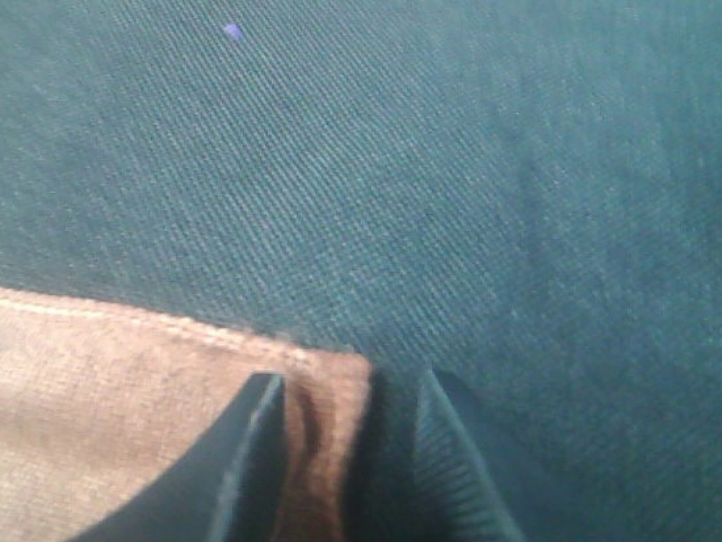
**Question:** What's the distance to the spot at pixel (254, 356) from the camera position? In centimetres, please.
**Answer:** 13 centimetres

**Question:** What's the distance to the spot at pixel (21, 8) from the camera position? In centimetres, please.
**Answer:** 17 centimetres

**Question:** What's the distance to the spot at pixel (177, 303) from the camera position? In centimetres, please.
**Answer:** 14 centimetres

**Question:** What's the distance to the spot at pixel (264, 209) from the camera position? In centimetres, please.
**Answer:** 15 centimetres

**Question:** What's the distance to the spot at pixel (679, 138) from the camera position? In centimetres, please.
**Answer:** 16 centimetres

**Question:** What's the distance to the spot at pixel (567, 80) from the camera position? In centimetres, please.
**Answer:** 17 centimetres

